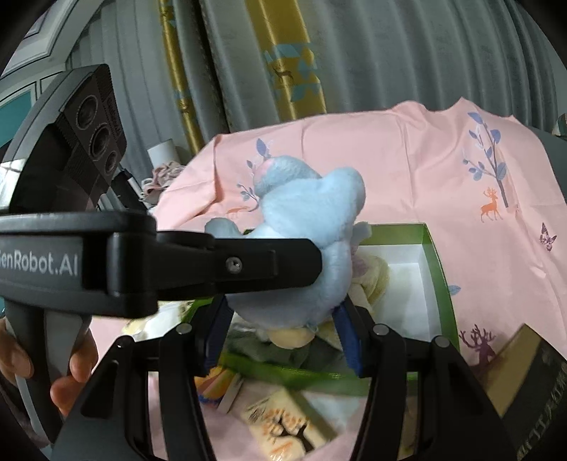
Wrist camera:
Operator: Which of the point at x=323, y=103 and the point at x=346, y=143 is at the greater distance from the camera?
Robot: the point at x=323, y=103
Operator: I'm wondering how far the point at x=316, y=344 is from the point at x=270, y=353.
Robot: 2.5 inches
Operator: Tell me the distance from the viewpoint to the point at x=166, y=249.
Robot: 1.5 inches
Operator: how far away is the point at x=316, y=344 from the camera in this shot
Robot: 8.0 inches
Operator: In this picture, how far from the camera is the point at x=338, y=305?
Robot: 3.7 inches
